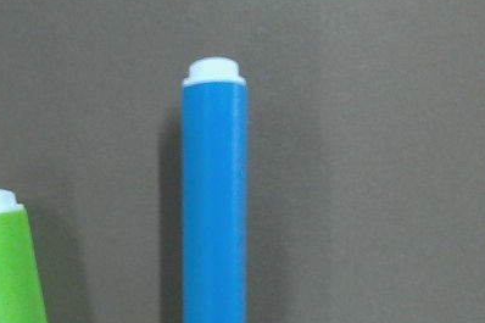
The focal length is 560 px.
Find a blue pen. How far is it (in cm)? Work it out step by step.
Pixel: (215, 87)
Endpoints: (184, 293), (244, 293)
Apparent span = 244 - 184 = 60 px
True span: about 1.4 cm
Distance from the camera = focal length * true span / apparent span = 560 * 1.4 / 60 = 13.1 cm
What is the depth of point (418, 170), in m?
0.158
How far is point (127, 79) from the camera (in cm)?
15.4
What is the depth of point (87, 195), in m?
0.156
